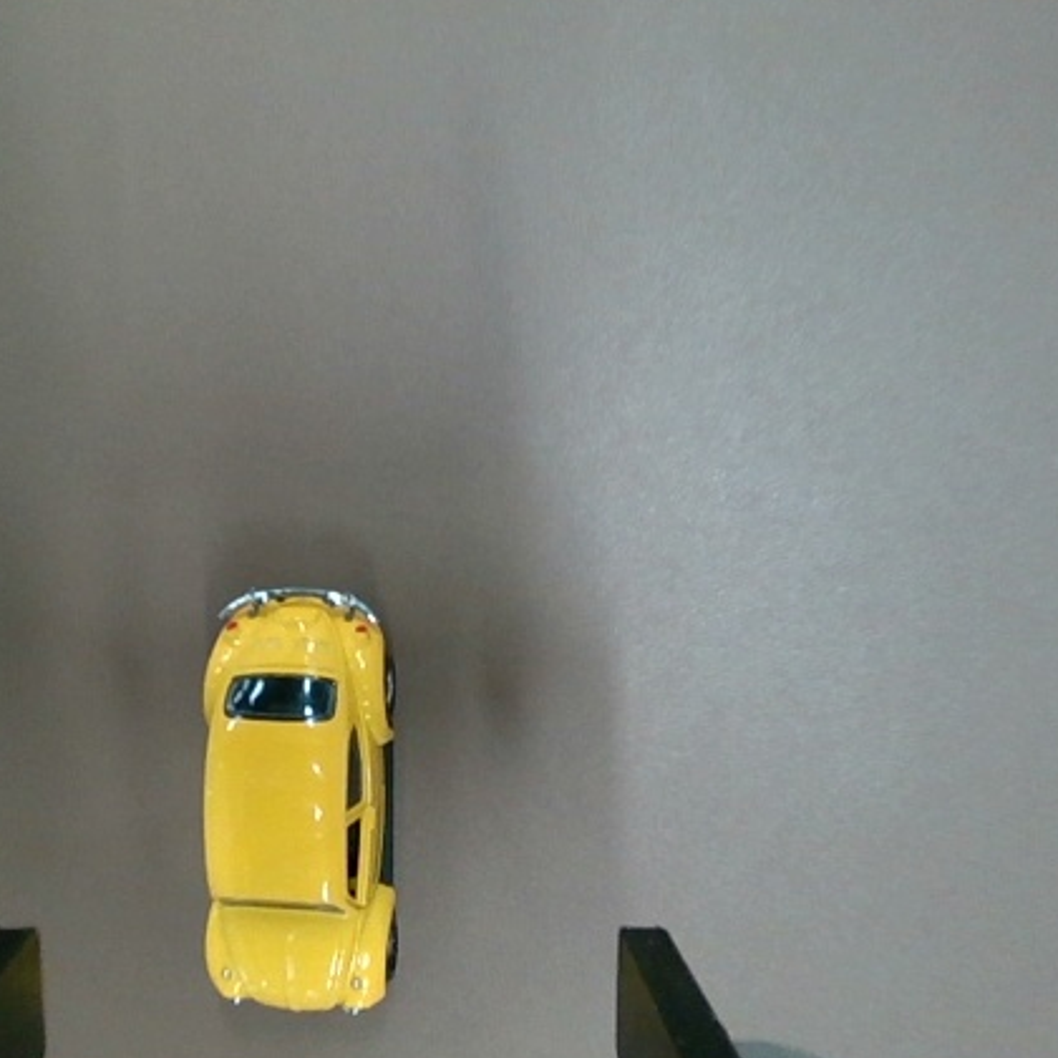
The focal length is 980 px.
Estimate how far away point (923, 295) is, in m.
0.225
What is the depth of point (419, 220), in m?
0.239
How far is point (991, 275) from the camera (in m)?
0.223
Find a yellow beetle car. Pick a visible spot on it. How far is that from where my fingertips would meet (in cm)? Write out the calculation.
Where the fingertips would meet: at (332, 946), depth ≈ 16.4 cm
Yellow beetle car: at (298, 693), depth ≈ 22.3 cm
Forward = object depth - fingertip depth = 22.3 - 16.4 = 5.9 cm
Right of the fingertips ≈ -1.1 cm
Down from the fingertips ≈ -3.6 cm
Straight-line distance = √(forward² + right² + down²) = √(5.9² + (-1.1)² + (-3.6)²) = 7.0 cm
